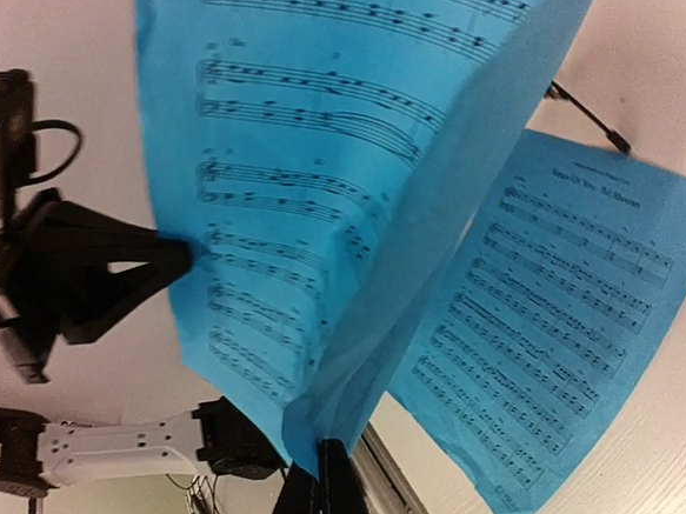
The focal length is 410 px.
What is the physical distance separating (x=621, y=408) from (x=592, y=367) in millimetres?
39

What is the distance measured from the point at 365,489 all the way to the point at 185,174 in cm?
37.9

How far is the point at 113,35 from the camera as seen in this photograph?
32.4cm

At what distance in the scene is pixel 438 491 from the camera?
0.329 m

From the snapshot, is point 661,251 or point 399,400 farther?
point 399,400

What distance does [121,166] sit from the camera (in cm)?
39.5

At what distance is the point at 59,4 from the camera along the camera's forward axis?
27.9 cm

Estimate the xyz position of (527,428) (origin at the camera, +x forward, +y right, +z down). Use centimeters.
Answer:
(28.1, 14.8, 13.6)

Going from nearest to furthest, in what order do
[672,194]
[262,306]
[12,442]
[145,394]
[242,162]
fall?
[242,162]
[262,306]
[672,194]
[12,442]
[145,394]

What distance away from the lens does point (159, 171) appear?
0.546 ft

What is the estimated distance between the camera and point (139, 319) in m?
0.499

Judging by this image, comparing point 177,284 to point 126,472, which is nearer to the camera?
point 177,284

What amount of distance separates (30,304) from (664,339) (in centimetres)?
37.4

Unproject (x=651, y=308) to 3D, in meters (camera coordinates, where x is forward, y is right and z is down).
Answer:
(0.226, 0.216, 0.037)

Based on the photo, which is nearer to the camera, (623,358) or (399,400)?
(623,358)

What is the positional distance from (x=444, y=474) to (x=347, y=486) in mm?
316

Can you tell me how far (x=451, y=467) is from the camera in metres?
0.326

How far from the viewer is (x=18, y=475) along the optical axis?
28.9cm

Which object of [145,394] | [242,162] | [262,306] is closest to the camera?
[242,162]

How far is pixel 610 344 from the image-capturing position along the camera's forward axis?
24.6cm

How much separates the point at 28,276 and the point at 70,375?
0.456 m

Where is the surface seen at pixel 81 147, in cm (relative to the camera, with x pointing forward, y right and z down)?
(36.3, -28.1, -11.8)

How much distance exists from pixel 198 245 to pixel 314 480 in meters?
0.137
